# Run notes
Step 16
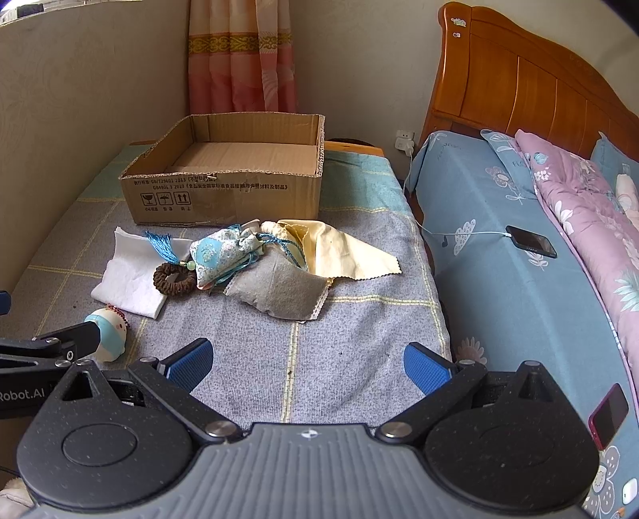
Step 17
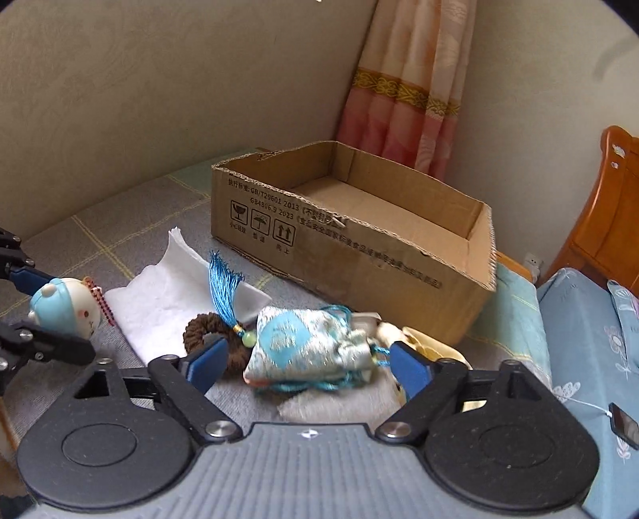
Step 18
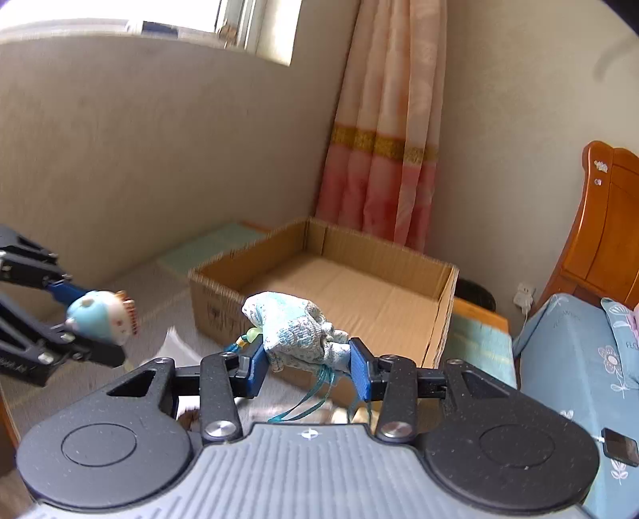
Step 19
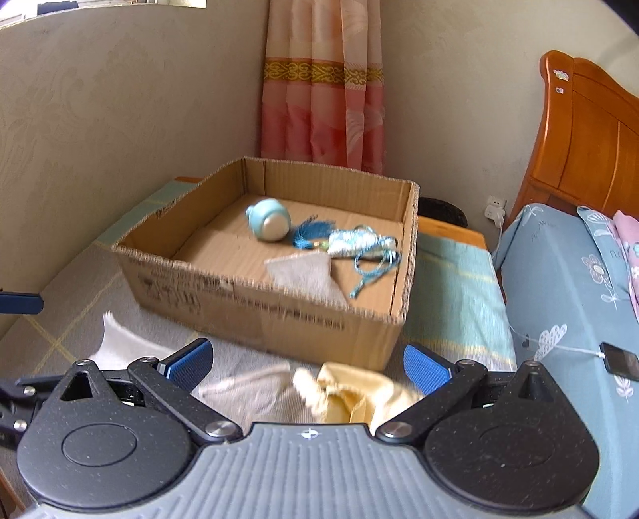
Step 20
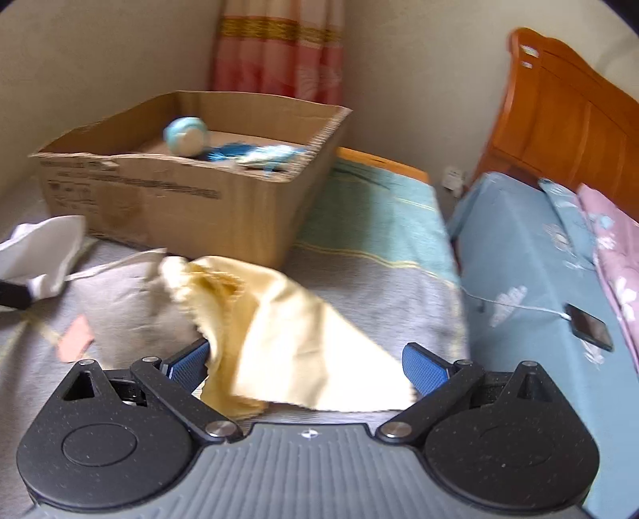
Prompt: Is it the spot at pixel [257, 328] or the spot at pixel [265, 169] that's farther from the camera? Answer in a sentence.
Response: Of the two, the spot at pixel [257, 328] and the spot at pixel [265, 169], the farther is the spot at pixel [265, 169].

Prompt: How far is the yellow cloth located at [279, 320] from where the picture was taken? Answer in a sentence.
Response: Relative to the camera, the yellow cloth located at [279, 320] sits at a depth of 164 millimeters.

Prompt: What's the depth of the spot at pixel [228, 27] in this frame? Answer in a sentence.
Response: Relative to the camera, the spot at pixel [228, 27] sits at a depth of 586 millimeters.

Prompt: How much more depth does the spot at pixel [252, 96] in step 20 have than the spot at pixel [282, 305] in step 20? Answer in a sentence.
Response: The depth gap between the spot at pixel [282, 305] in step 20 and the farther spot at pixel [252, 96] in step 20 is 168 millimeters.

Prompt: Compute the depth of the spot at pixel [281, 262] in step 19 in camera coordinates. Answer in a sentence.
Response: The spot at pixel [281, 262] in step 19 appears at a camera distance of 296 millimeters.

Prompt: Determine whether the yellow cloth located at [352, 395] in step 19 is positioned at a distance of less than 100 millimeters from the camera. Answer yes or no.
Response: No.

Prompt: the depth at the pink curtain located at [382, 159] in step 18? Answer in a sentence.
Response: From where the picture was taken, the pink curtain located at [382, 159] in step 18 is about 802 millimeters away.

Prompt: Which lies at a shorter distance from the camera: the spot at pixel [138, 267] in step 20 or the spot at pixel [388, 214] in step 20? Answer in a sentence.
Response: Looking at the spot at pixel [138, 267] in step 20 and the spot at pixel [388, 214] in step 20, the camera sits closer to the spot at pixel [138, 267] in step 20.

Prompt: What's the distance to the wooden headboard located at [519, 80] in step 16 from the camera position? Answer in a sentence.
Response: The distance between the lens and the wooden headboard located at [519, 80] in step 16 is 843 millimeters.

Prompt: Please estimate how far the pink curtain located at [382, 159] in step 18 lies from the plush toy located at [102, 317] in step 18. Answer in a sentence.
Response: From the pink curtain located at [382, 159] in step 18 to the plush toy located at [102, 317] in step 18 it is 821 millimeters.

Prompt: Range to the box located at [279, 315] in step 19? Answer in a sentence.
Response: Looking through the camera, the box located at [279, 315] in step 19 is about 208 millimeters away.

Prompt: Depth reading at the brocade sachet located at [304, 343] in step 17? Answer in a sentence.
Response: From the lens, the brocade sachet located at [304, 343] in step 17 is about 160 millimeters away.

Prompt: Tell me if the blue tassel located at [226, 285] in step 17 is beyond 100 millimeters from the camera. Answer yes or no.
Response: Yes.

